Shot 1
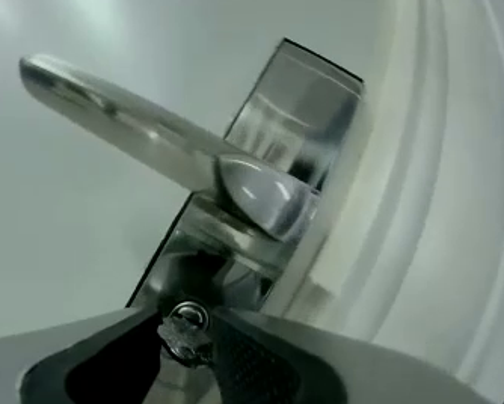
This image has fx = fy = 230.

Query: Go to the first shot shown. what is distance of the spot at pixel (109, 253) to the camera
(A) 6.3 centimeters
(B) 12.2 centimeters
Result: B
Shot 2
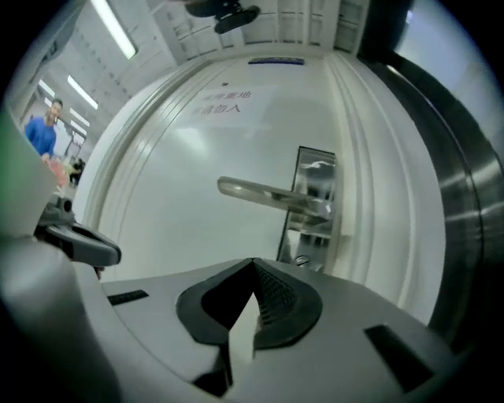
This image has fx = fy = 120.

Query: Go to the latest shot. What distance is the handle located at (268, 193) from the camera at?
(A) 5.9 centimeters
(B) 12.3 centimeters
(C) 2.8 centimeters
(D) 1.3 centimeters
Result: B
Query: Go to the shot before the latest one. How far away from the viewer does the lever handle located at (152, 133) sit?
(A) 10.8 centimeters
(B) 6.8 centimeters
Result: B
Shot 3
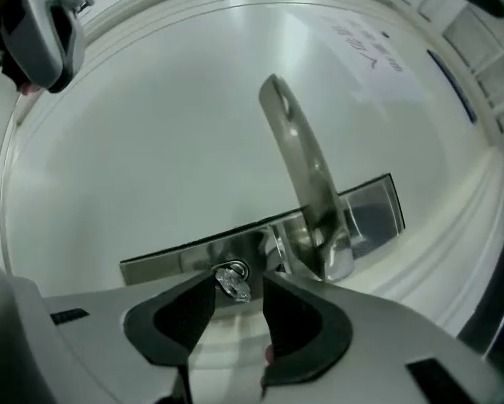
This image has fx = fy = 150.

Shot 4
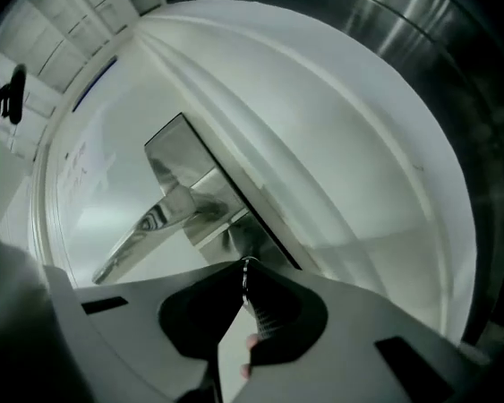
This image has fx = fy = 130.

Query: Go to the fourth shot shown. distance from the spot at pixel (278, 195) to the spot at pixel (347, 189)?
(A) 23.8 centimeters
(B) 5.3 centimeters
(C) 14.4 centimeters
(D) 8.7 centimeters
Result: B
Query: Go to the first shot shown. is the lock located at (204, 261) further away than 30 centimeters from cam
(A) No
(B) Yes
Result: A
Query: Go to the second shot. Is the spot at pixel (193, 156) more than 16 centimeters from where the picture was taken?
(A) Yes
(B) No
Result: A
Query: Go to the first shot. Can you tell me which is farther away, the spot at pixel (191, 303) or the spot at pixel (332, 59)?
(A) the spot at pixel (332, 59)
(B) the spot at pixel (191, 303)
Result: A
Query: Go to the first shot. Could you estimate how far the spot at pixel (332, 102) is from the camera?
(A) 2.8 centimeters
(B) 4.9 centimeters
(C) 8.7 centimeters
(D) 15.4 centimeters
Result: D
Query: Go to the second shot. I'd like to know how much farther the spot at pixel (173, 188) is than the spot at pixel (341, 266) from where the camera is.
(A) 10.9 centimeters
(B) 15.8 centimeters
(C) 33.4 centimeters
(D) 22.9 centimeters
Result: A
